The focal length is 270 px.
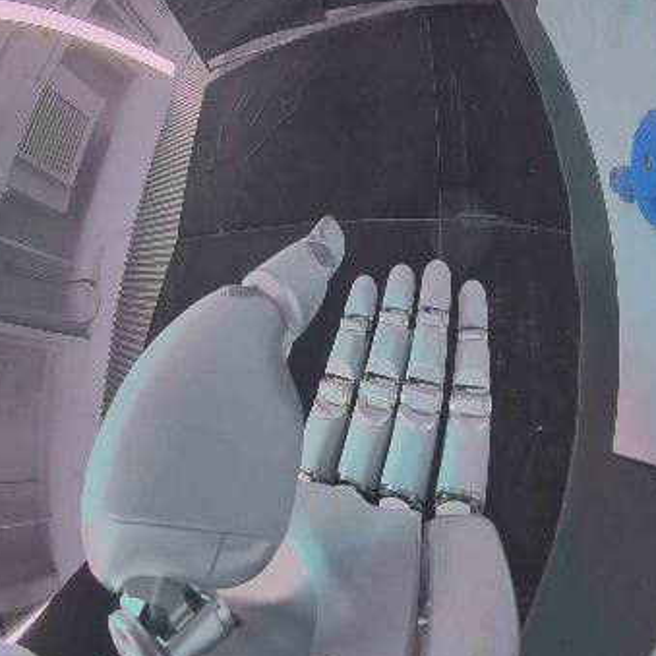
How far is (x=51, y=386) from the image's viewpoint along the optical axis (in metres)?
1.051

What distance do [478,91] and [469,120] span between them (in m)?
0.111

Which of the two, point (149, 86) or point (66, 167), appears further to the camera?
point (149, 86)

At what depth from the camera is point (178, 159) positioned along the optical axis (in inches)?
44.01

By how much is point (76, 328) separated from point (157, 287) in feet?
3.127

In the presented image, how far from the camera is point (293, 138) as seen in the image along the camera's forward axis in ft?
2.857

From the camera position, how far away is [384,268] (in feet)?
2.346

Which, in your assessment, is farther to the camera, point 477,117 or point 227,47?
point 227,47

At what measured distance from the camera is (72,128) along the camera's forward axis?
0.979 meters

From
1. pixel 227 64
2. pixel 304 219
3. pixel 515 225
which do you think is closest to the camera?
pixel 515 225

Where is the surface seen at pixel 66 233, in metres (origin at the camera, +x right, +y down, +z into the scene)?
(-1.926, -0.591, 1.278)

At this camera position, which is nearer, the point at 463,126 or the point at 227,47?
the point at 463,126

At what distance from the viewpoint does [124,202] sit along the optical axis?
4.024ft

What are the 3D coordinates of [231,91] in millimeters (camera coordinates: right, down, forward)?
(-444, -947, 1042)

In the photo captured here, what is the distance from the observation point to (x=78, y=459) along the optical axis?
3.679ft

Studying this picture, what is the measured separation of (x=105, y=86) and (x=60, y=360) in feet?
6.006

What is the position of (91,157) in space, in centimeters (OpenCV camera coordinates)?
(-179.9, -110.3, 134.0)

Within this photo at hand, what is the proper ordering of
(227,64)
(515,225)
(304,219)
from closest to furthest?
(515,225) < (304,219) < (227,64)

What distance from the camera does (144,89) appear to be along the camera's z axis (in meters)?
1.333

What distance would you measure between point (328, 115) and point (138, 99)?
5.439 feet

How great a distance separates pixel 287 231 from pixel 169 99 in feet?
4.432

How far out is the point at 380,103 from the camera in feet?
2.513

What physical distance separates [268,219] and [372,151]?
395 mm
